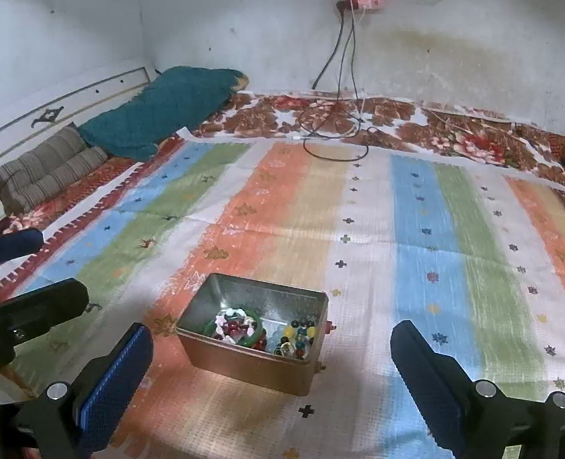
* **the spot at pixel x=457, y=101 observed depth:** 0.94 meters.
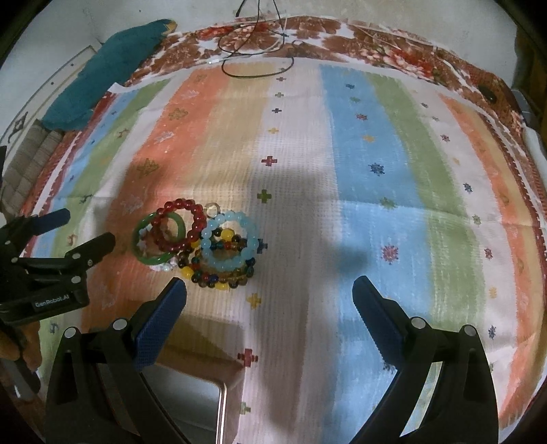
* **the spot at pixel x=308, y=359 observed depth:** 0.16 meters.
